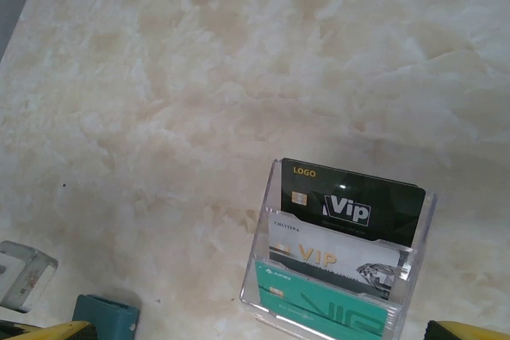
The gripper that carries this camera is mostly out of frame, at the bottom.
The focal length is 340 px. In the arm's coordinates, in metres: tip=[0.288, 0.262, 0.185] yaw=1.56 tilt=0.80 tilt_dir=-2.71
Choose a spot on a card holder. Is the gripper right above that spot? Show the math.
Card holder: pixel (357, 326)
Where the gripper would land: (347, 315)
Offset right in the image ≈ 0.005 m
Offset up in the image ≈ -0.007 m
Image right, in the arm's axes = (cos(yaw), sin(yaw)) = (cos(1.56), sin(1.56)) = (0.011, 1.000)
Image up, in the arm's axes = (-sin(yaw), cos(yaw)) = (-1.000, 0.011)
Move = offset right · image right + offset up · image up = 0.005 · (0.011, 1.000) + (-0.007) · (-1.000, 0.011) = (0.007, 0.005) m
Goal = tip + move = (0.288, 0.262) + (0.007, 0.005) = (0.295, 0.267) m
Distance to move = √(0.007² + 0.005²) = 0.009 m
Lined up (within 0.02 m)? 0.009 < 0.02, so yes
